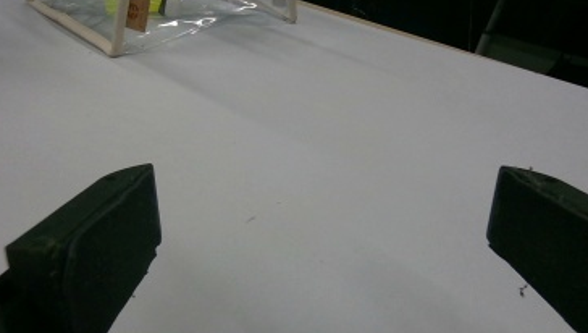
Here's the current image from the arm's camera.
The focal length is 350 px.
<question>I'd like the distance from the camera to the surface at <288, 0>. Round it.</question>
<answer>Roughly 0.45 m</answer>
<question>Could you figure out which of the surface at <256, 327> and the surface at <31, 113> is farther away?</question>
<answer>The surface at <31, 113></answer>
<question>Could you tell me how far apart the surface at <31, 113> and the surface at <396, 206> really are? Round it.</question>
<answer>Roughly 0.25 m</answer>
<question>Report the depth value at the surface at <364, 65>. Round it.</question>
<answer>Roughly 0.37 m</answer>
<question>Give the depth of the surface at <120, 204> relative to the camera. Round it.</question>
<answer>Roughly 0.07 m</answer>
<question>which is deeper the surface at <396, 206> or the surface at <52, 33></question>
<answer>The surface at <52, 33></answer>
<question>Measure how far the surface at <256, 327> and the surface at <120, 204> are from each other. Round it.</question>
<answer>Roughly 0.09 m</answer>
